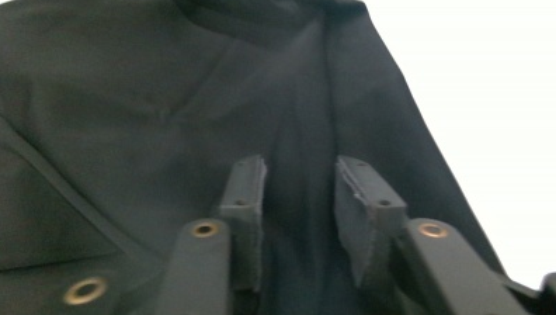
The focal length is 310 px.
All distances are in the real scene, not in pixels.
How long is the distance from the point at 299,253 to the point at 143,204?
62mm

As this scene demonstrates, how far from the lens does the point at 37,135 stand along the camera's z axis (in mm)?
142

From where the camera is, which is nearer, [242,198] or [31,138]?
[242,198]

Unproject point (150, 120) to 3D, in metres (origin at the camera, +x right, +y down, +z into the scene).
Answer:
(-0.061, -0.018, 0.145)

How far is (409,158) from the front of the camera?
11.2cm

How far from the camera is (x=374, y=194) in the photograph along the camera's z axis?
3.01 inches

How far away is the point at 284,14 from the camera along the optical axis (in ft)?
0.56

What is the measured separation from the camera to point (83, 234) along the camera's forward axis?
0.11 metres

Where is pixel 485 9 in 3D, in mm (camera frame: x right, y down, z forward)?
(113, -81, 168)

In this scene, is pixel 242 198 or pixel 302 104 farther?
pixel 302 104

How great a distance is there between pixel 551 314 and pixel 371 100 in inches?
3.68

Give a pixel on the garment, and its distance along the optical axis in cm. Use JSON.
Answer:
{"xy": [149, 99], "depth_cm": 15.5}

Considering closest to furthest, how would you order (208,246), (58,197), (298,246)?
(208,246)
(298,246)
(58,197)

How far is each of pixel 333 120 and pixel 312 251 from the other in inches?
2.31

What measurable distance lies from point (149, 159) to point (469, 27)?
0.573 ft

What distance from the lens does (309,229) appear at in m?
0.10

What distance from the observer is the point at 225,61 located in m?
0.17

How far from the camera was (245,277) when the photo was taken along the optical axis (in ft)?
0.24
